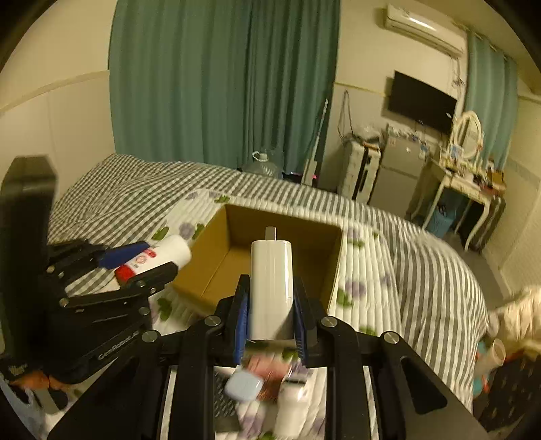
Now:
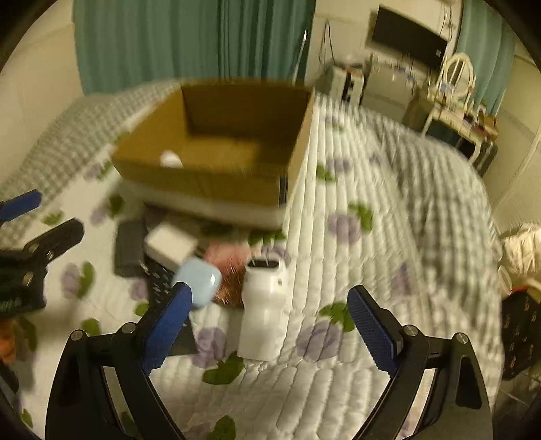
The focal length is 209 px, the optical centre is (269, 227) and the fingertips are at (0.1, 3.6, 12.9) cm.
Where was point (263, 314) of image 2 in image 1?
[291, 414]
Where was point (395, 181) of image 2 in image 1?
[398, 305]
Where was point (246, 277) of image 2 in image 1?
[281, 390]
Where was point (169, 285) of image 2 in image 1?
[222, 389]
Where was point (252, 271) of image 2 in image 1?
[286, 388]
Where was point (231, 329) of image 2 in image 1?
[267, 416]
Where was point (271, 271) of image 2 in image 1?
[299, 387]
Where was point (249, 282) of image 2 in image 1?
[283, 394]
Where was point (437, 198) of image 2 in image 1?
[430, 319]
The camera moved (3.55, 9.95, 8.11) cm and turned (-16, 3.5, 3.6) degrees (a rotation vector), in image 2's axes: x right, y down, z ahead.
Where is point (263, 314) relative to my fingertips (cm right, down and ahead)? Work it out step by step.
Same point in image 1: (291, 414)
Lens distortion: too large to triangulate
Estimated depth ~ 17.2 cm
Right of the camera ~ -0.6 cm
Down from the camera ~ 7.6 cm
From the fingertips = (right, down, depth) - fingertips = (-0.6, 7.6, 17.2) - (0.1, 3.6, 12.9) = (-0.7, 4.0, 4.3) cm
Between the fingers? no
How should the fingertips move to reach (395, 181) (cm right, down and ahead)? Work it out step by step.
Same point in image 1: (398, 305)
Lens distortion: too large to triangulate
Estimated depth ~ 26.0 cm
Right of the camera ~ 18.3 cm
Down from the camera ~ -6.6 cm
From the fingertips = (right, down, depth) - fingertips = (18.3, -6.6, 26.0) - (0.1, 3.6, 12.9) = (18.2, -10.2, 13.1) cm
Between the fingers? no
